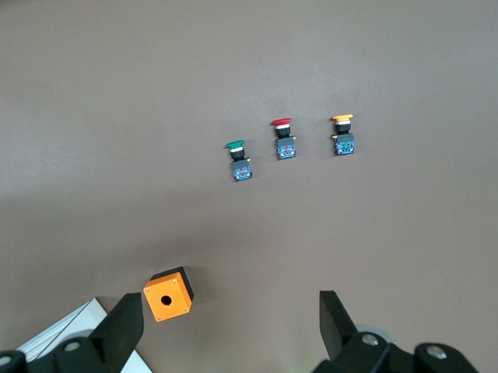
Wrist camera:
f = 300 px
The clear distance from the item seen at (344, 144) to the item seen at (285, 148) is 7.8 cm.
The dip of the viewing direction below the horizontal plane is 81 degrees.
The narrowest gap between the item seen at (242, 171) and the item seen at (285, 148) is 5.5 cm.
